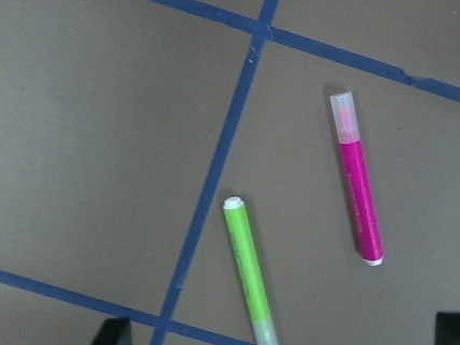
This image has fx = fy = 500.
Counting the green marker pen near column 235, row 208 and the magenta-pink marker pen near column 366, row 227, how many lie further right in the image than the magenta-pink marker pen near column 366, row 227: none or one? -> none
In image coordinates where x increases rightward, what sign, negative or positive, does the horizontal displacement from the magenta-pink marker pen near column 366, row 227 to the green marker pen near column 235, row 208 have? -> negative
